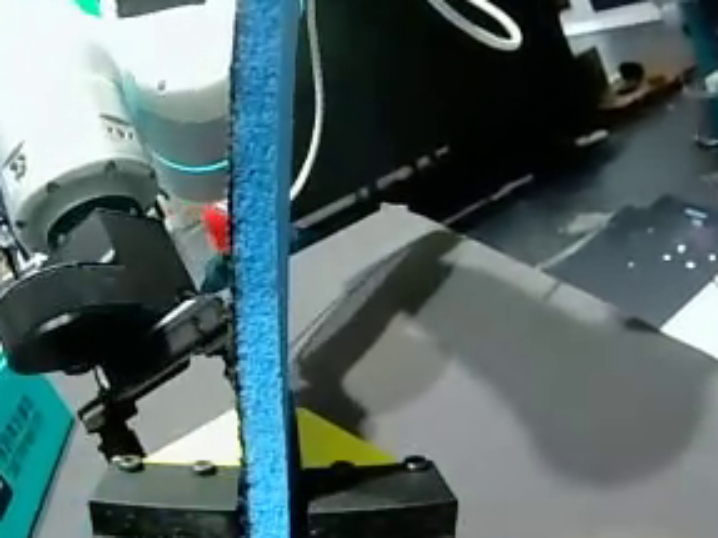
Checking: how far is the spot at [649, 108] from my camera right now (cm)? A rough figure will do. Digits only. 300
Work out how far the spot at [379, 311] is from the camera's viewpoint. Answer in cm. A rough figure will do. Digits only. 63
What's the camera's distance to the spot at [158, 336] (cm)? A rough figure will do. Digits only. 25
Now determine: the spot at [589, 223] or the spot at [266, 419], which is farther from the camera? spot at [589, 223]
Camera distance of the spot at [138, 506] (cm)? A rough figure will do. Digits only. 8
Range to the spot at [419, 88] (cm)? A rough figure will do. Digits only. 246
Find the real distance, not the image one, between the spot at [589, 223] and the spot at [649, 108]. Answer in cm. A rough figure will do. Digits only. 149
